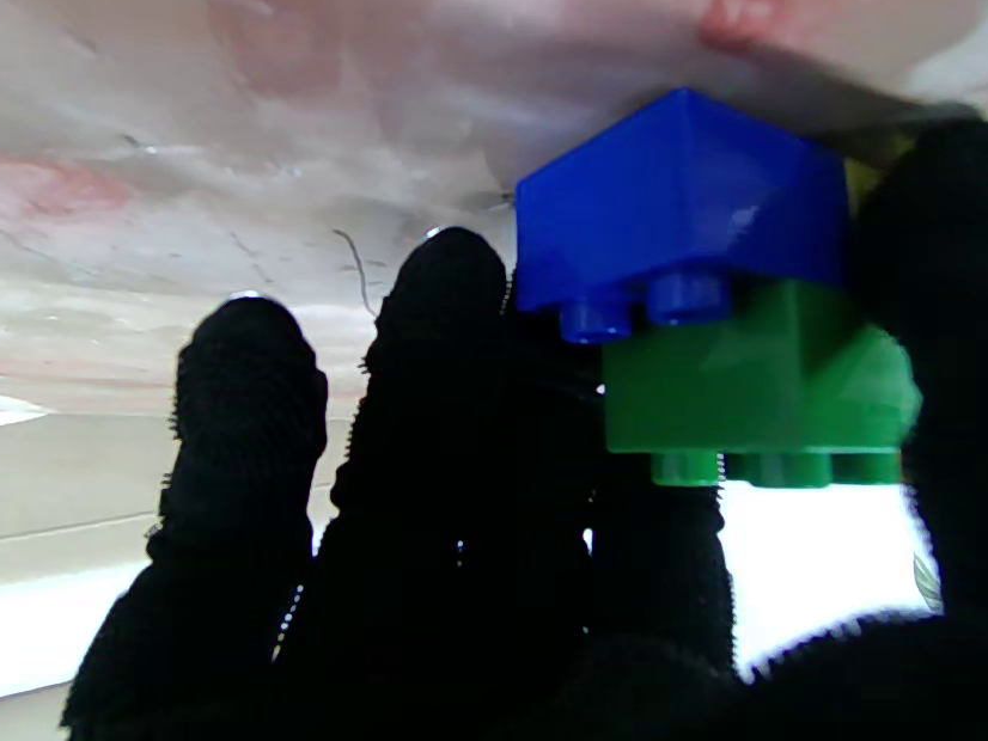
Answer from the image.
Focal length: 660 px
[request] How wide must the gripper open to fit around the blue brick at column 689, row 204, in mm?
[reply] around 25 millimeters
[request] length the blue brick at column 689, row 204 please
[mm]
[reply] around 41 millimeters
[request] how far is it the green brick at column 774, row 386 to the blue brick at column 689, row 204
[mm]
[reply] around 23 millimeters
